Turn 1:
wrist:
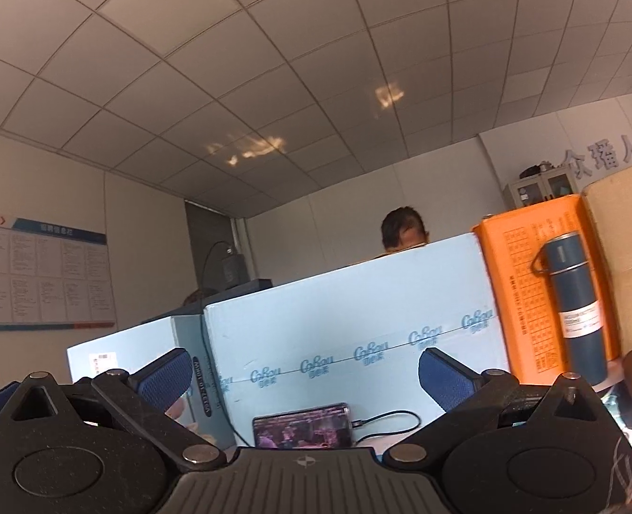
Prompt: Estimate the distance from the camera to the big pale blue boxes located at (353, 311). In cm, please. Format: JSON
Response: {"result_cm": 52.8}

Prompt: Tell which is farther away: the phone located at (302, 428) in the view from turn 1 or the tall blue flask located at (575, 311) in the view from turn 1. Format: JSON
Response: {"result": "phone"}

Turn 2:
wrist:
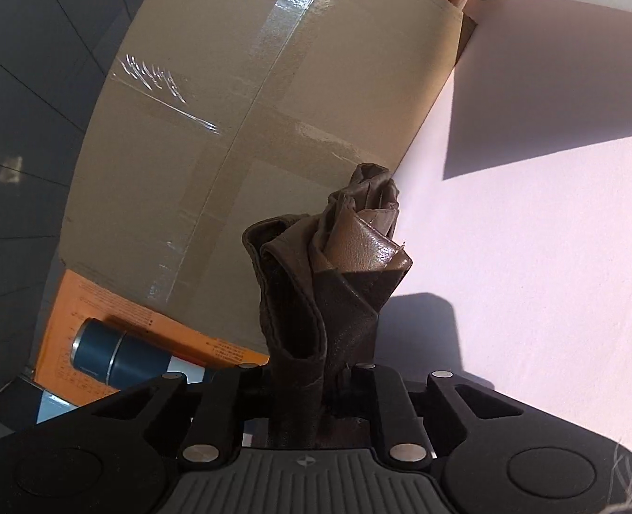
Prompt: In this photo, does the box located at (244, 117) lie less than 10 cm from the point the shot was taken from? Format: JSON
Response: {"result": false}

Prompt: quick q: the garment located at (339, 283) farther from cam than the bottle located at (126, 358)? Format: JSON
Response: {"result": false}

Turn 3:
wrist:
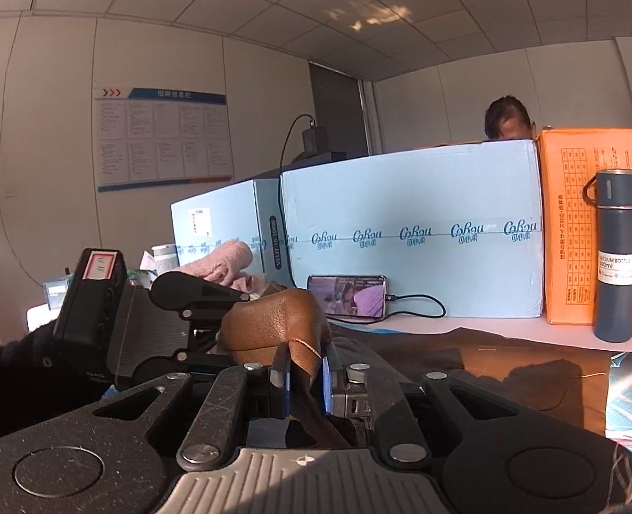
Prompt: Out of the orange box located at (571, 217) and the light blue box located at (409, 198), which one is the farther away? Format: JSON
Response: {"result": "light blue box"}

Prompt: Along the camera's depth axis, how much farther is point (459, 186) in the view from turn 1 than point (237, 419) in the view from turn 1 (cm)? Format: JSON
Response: {"result_cm": 342.7}

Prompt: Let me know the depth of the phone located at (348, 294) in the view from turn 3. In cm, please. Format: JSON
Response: {"result_cm": 61.0}

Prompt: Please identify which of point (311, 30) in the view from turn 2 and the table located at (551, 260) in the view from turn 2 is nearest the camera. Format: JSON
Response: {"result": "table located at (551, 260) in the view from turn 2"}

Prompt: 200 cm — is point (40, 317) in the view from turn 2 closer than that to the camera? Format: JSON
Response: {"result": false}

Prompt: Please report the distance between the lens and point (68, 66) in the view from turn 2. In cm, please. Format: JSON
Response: {"result_cm": 202.5}

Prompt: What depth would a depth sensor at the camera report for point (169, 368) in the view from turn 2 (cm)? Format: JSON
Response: {"result_cm": 31.7}

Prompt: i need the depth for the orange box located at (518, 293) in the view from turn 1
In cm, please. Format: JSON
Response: {"result_cm": 46.3}

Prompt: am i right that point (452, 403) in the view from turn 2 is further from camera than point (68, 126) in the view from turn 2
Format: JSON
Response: {"result": false}

